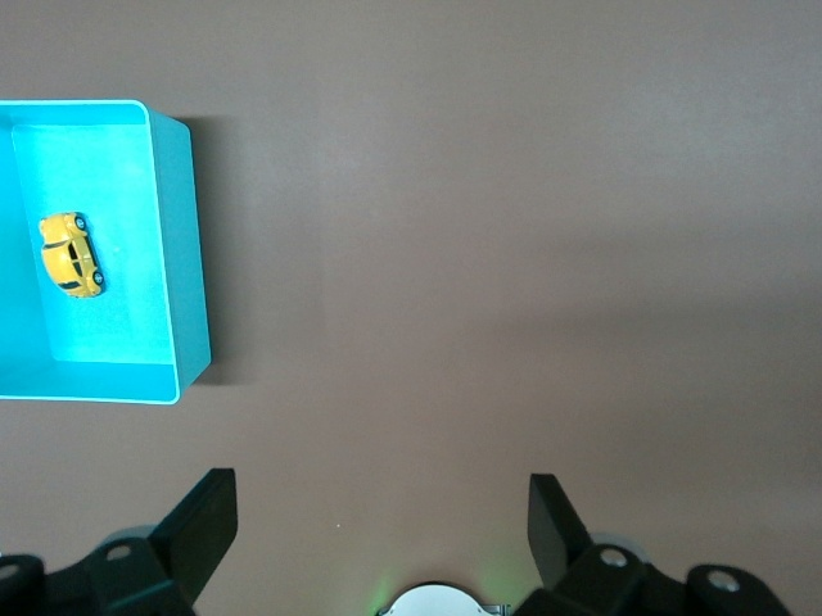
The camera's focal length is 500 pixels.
The true length of the yellow beetle car located at (69, 262), not its pixel size, is 0.102 m.
